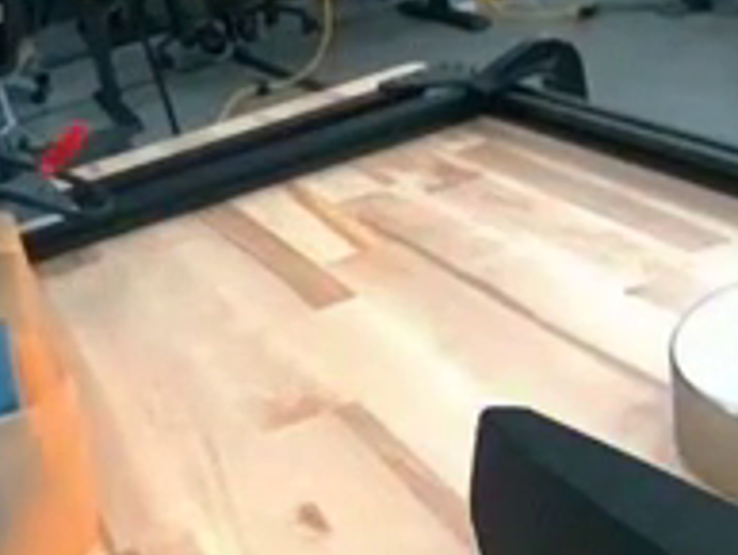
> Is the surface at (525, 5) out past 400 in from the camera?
No
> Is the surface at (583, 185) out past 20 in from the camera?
Yes
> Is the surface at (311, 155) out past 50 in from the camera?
No
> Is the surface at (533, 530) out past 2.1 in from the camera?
Yes
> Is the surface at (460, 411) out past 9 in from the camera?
Yes
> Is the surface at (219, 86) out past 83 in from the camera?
Yes
